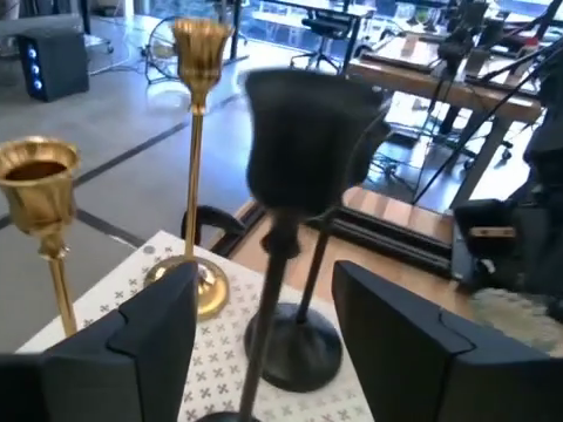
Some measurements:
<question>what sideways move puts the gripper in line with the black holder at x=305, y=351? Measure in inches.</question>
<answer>right by 1.5 in</answer>
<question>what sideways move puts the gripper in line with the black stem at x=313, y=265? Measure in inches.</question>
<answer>right by 1.5 in</answer>
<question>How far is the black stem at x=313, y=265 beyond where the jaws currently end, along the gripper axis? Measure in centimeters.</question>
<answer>10.5 cm</answer>
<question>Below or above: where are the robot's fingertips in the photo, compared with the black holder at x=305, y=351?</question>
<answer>above</answer>
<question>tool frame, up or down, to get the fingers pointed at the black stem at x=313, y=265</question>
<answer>down</answer>
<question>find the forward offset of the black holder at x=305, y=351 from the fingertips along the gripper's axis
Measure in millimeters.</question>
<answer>112 mm</answer>
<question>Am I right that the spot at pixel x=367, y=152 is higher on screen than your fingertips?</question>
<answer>yes</answer>
